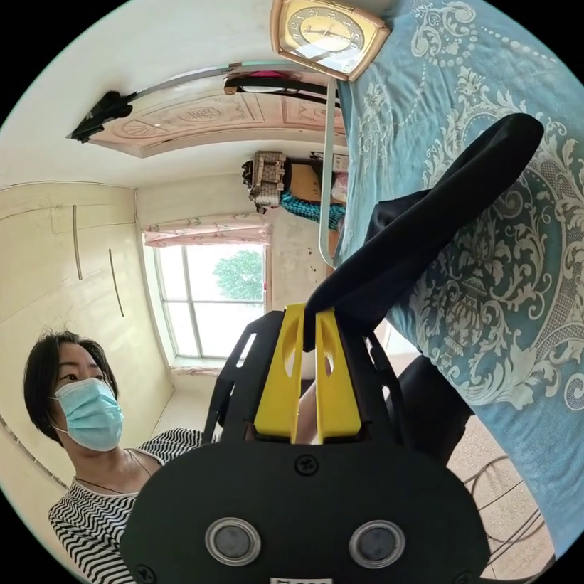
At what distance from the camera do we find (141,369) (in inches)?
122.95

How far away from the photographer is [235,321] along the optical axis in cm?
394.2

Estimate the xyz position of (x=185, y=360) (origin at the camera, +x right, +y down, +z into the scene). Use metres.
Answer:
(-2.548, 1.555, 4.167)

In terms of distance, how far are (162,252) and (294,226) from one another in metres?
2.587

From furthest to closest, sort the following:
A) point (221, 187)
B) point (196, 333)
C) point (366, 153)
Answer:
1. point (196, 333)
2. point (221, 187)
3. point (366, 153)

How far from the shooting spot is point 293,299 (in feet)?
11.608

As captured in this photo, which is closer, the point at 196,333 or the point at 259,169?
the point at 259,169

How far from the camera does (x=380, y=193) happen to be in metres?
0.524

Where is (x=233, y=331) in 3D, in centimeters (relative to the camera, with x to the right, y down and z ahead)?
(-123.0, 79.3, 402.7)

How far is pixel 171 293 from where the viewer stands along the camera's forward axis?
12.265 ft

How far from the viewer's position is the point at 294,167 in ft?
7.118

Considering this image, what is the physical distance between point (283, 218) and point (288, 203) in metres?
0.729

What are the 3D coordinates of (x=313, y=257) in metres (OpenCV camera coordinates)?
(0.352, -0.580, 3.329)

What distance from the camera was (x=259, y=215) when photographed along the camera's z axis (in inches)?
118.67

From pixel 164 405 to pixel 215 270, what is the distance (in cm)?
333.5

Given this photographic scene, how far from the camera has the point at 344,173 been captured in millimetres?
1952

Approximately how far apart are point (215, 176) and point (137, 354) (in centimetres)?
346.6

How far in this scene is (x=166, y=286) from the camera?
369.1 cm

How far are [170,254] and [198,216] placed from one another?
1.008 metres

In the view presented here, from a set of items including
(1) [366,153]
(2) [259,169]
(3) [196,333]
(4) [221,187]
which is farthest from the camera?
(3) [196,333]

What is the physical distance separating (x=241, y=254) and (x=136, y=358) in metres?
2.818

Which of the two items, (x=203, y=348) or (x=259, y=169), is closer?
(x=259, y=169)
